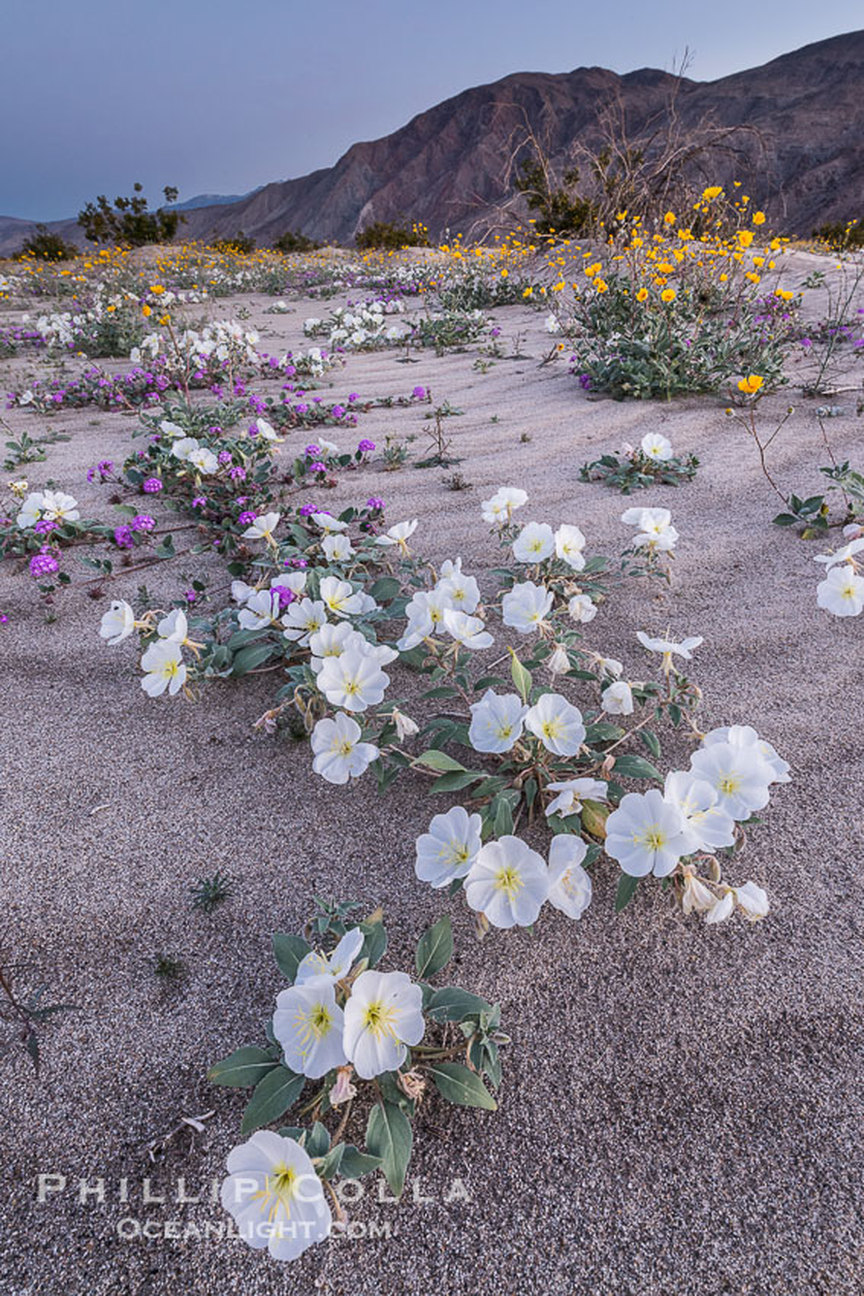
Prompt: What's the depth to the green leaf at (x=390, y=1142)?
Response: 510 mm

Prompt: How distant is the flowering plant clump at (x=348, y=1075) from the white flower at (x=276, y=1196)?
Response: 73 mm

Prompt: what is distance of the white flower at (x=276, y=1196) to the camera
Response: 449 mm

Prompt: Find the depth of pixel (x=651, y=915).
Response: 687 mm

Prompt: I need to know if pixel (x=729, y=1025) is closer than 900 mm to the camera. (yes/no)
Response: yes

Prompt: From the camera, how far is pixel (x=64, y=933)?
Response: 700 mm

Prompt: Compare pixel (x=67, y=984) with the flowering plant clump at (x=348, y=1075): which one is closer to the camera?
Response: the flowering plant clump at (x=348, y=1075)

